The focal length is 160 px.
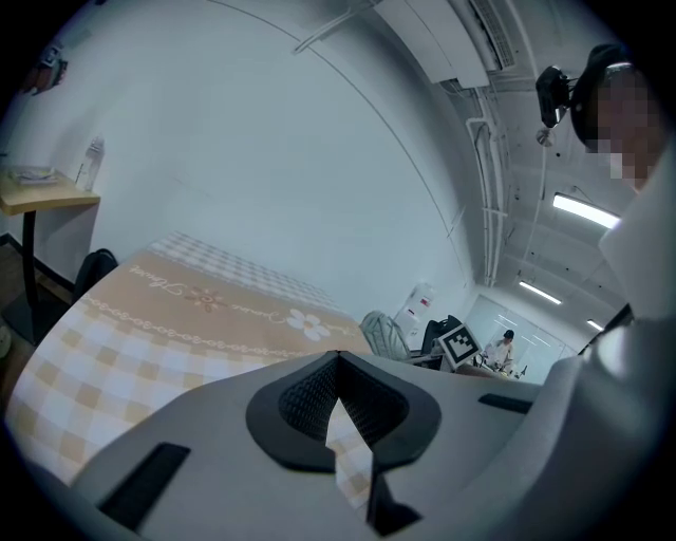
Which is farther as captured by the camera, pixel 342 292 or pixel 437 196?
pixel 437 196

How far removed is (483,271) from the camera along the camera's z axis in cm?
343.6

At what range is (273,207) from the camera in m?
0.861

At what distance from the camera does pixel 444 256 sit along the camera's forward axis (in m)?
2.145

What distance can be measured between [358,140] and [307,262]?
0.962 metres

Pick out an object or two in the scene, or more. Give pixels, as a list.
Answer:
- umbrella (382, 335)

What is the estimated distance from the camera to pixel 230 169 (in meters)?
0.673

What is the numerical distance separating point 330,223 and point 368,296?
84.0cm

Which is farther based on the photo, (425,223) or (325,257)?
(425,223)

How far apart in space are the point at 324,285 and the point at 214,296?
2.892ft

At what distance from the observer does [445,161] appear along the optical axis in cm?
147.1

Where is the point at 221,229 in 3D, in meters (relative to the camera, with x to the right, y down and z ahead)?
(-0.647, -0.237, 0.759)

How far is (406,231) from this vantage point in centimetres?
152.2

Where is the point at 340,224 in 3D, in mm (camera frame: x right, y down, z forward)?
(22, -347, 1128)

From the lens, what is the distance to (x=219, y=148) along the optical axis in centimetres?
59.6

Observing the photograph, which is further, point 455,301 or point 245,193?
point 455,301

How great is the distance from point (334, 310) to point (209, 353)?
0.689 meters

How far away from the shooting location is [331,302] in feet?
3.209
